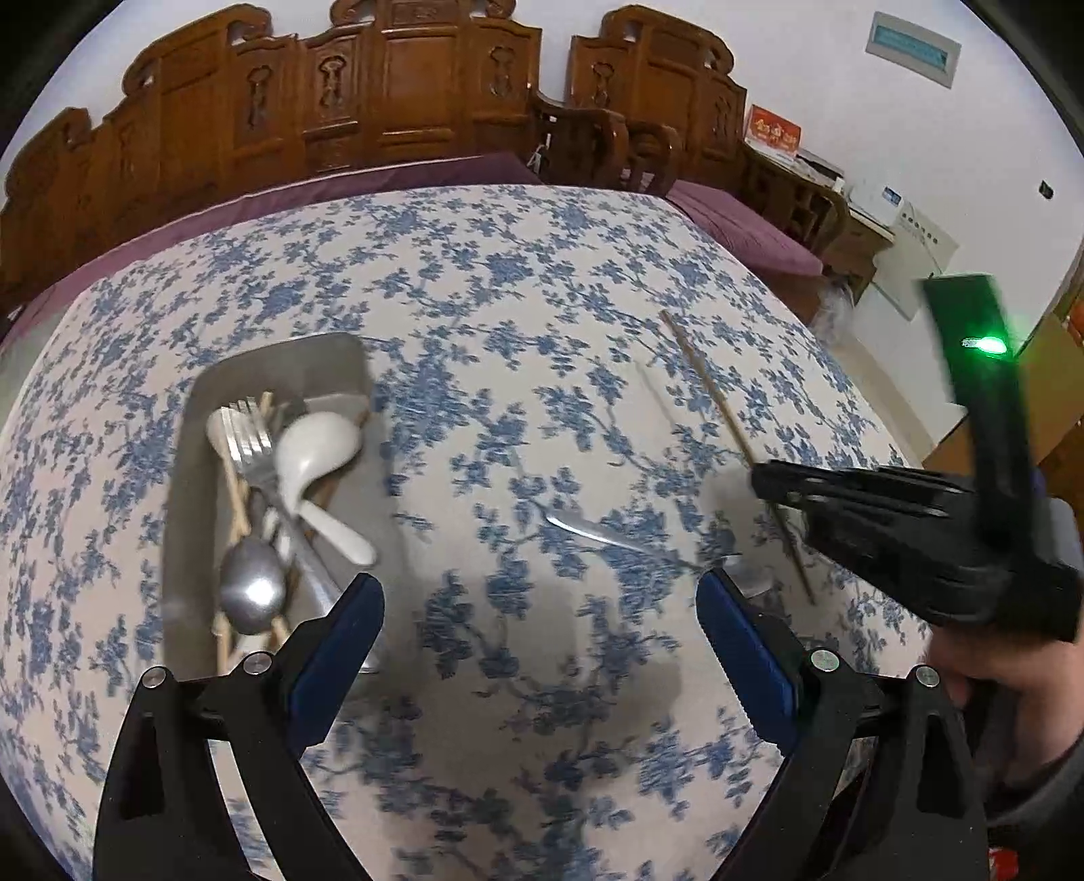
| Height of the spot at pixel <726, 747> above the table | 0.0 centimeters. |
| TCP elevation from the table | 8.7 centimeters. |
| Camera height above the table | 21.3 centimeters. |
